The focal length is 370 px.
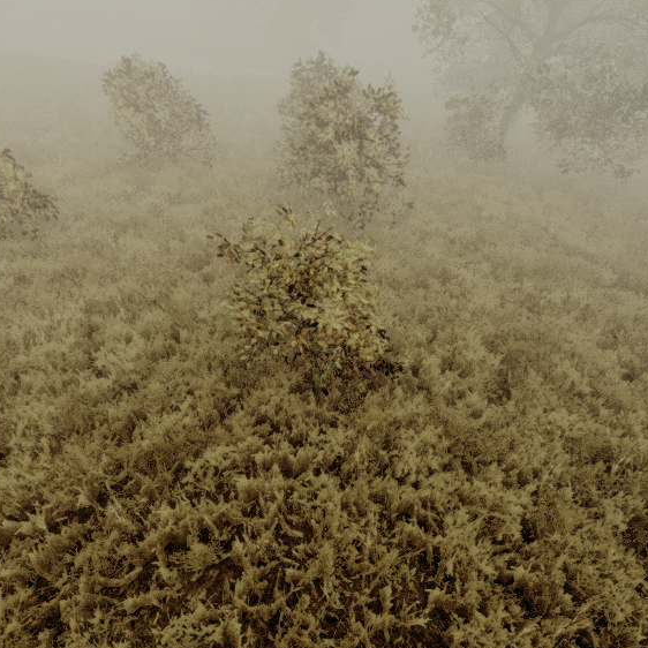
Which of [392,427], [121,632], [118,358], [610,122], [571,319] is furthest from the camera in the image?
[610,122]

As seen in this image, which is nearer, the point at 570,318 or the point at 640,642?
the point at 640,642

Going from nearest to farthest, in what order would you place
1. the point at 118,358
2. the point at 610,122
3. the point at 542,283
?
the point at 118,358
the point at 542,283
the point at 610,122

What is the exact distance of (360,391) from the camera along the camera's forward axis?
14.5 ft

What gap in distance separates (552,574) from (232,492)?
299 centimetres

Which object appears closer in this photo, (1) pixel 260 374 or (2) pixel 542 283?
(1) pixel 260 374

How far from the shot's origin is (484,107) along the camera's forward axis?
1357cm

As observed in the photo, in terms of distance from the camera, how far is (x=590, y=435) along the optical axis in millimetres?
4268

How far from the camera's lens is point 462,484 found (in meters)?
3.99

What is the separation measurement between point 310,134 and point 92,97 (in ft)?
44.5

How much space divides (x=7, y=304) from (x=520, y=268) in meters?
9.05

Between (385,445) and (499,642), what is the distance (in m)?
2.00

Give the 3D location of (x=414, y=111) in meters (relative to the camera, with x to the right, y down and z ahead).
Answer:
(5.27, -12.28, 21.08)

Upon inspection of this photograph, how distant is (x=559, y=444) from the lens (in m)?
4.05

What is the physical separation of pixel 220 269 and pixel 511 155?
1570 cm

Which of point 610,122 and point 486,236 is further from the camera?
point 610,122

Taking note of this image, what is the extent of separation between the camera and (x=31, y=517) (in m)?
3.31

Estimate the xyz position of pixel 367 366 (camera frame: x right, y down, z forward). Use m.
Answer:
(0.55, 0.52, 4.56)

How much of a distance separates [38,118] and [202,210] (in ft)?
28.7

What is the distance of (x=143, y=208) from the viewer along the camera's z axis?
8005mm

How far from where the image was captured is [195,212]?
777 cm

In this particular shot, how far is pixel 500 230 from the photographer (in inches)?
340
